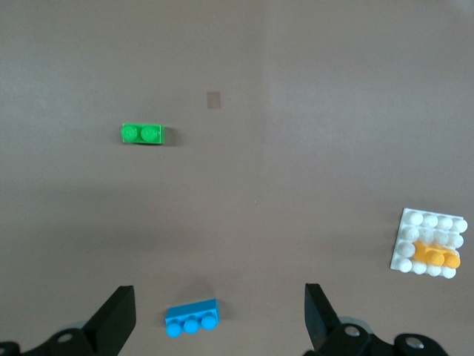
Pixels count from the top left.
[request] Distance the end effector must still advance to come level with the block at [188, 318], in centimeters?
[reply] 34.0 centimeters
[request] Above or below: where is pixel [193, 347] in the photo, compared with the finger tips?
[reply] below
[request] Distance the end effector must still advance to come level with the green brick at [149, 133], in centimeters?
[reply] 32.0 centimeters
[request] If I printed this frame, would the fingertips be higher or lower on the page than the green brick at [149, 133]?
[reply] lower
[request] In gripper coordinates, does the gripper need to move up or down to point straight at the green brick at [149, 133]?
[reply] up
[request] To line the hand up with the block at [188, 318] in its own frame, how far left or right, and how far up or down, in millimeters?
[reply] 83 millimeters left, then 220 millimeters down
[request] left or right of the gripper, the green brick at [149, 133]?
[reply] left
